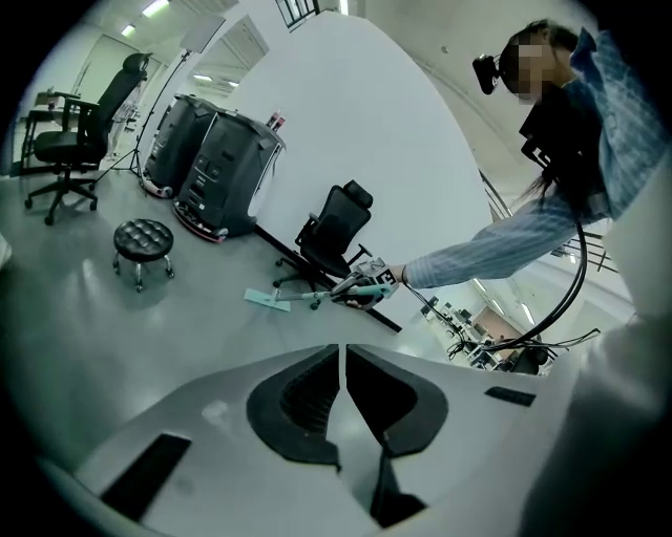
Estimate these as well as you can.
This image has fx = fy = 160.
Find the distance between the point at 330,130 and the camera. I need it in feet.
4.6
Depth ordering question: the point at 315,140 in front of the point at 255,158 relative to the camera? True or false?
false
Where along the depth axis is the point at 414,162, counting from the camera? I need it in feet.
4.8
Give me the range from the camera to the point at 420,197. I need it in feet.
5.2
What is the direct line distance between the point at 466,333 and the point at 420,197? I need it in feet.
20.5
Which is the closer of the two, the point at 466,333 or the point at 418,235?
point at 418,235
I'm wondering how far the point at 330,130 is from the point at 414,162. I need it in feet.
3.2
